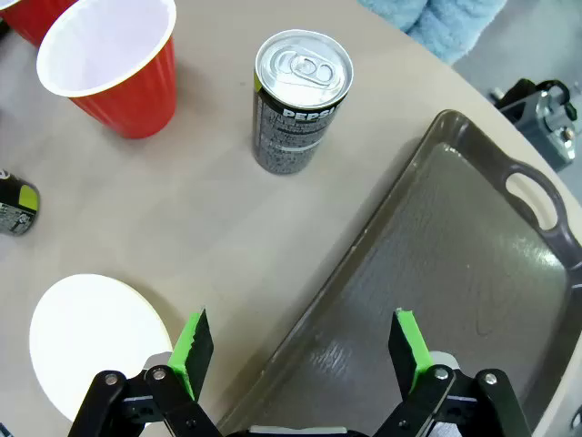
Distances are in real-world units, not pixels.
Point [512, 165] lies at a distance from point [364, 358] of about 22.6 cm.
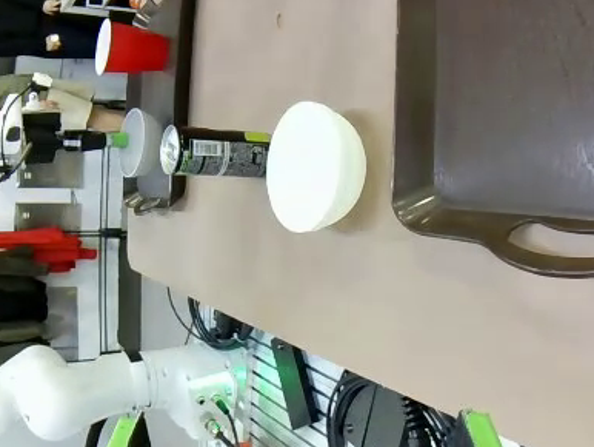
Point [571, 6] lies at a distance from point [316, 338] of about 37.4 cm.
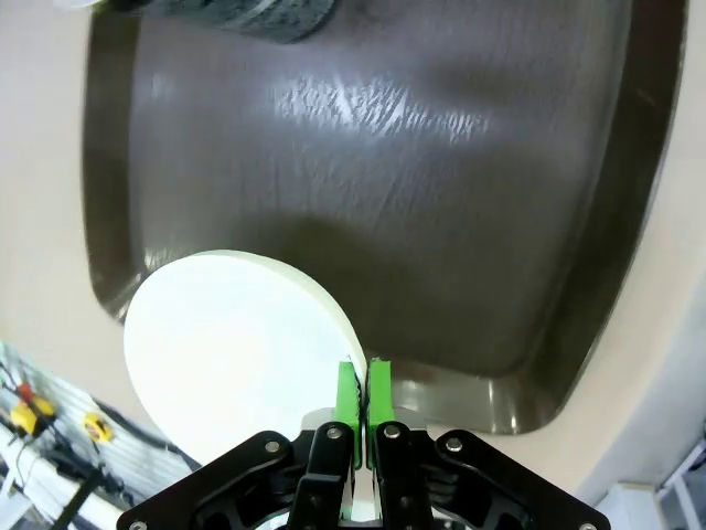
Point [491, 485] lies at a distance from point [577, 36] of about 17.3 cm.
